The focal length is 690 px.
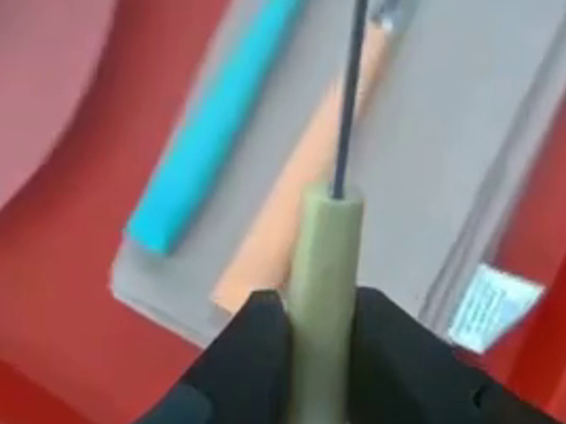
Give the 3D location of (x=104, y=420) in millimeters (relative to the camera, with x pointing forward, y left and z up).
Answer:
(264, 70, -81)

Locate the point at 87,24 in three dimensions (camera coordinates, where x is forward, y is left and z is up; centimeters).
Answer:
(27.1, 7.9, 7.5)

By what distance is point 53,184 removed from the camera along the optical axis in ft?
0.926

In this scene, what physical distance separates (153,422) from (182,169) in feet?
0.629

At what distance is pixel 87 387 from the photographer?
0.268 m

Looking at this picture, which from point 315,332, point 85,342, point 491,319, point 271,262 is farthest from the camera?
point 85,342

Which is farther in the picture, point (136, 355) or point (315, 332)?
point (136, 355)

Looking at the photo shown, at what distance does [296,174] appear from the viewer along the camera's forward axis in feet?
0.800

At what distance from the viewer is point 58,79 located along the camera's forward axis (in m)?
0.274

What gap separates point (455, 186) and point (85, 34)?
15.4 cm

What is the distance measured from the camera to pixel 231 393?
0.069 meters

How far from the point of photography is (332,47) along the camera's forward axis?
0.253m

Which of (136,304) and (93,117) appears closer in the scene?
(136,304)

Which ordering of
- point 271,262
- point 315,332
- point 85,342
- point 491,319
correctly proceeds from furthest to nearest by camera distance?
point 85,342 > point 271,262 > point 491,319 > point 315,332

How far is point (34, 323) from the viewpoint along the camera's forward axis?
277 millimetres

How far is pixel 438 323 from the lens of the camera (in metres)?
0.222

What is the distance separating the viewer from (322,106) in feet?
0.811

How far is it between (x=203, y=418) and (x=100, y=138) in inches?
9.07

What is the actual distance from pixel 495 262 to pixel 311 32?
10.6 centimetres

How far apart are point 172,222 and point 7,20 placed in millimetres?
127

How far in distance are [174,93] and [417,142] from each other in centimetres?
9.9

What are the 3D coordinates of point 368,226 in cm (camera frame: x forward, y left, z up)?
(23.5, -2.8, -0.5)

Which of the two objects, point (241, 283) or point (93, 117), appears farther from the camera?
point (93, 117)
